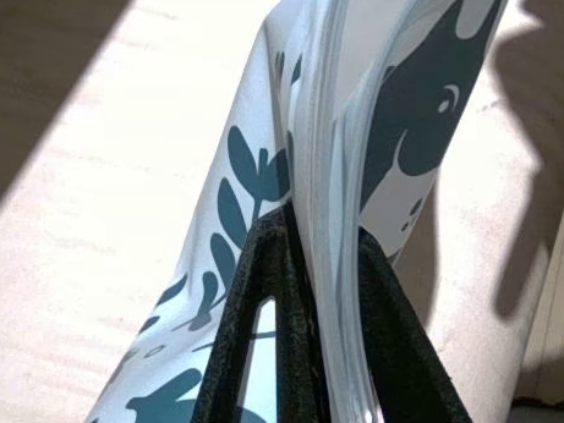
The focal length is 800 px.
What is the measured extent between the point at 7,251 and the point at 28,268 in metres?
0.01

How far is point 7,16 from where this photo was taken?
1.184ft

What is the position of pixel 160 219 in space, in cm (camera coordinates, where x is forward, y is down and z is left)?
(31.1, 0.4, 4.8)

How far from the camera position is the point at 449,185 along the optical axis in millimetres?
319

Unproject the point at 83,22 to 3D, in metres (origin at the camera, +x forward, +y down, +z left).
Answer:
(0.360, -0.085, 0.090)

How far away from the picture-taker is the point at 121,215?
0.31 meters

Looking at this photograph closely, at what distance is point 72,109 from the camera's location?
1.102ft

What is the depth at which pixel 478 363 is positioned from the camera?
284 millimetres

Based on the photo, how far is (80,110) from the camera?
0.34m

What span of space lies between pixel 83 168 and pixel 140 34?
73mm

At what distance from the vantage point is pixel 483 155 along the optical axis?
12.85 inches

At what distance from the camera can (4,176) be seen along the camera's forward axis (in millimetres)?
318

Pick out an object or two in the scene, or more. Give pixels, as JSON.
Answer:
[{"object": "bag", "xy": [401, 51]}]

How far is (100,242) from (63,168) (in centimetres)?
3.9

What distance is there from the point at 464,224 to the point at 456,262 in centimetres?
1.7
